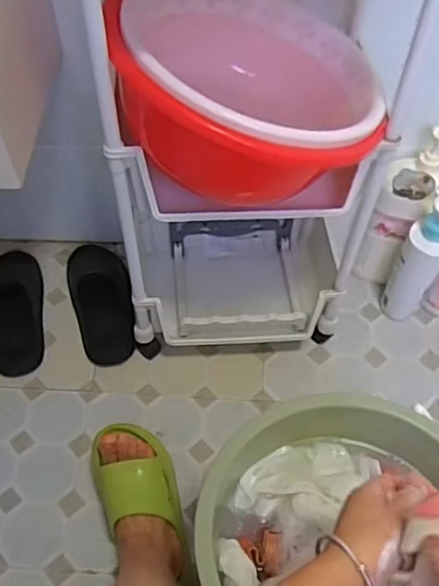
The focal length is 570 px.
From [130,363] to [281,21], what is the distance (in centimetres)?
55.4

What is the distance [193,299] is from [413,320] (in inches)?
15.74

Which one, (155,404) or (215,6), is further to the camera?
(155,404)

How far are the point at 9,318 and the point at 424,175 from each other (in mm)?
721

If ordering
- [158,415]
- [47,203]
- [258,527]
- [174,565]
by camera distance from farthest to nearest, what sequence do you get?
[47,203], [158,415], [174,565], [258,527]

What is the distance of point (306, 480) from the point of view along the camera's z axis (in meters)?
0.67

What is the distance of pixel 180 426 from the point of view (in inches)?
36.58

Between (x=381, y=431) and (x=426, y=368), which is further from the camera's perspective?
(x=426, y=368)

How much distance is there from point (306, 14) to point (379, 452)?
21.70 inches

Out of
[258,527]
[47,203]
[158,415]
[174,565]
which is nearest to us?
[258,527]

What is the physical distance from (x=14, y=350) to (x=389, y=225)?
0.68 meters

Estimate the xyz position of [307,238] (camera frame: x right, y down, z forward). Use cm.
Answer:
(16.0, -9.4, 108.1)

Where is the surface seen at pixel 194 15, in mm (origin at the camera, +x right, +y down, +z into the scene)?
(-32, -331, 756)

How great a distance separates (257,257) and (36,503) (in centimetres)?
57.9

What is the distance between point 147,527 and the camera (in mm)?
727

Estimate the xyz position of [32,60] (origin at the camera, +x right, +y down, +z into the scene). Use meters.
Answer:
(-0.230, -0.279, 0.741)

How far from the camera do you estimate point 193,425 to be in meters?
0.93

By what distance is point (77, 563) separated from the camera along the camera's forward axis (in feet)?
2.60

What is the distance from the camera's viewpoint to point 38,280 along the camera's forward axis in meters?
1.07

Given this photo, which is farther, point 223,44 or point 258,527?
point 223,44

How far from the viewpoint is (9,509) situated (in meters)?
0.83

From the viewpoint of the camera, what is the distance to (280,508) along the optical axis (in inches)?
25.34

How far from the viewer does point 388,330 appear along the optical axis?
3.444 ft
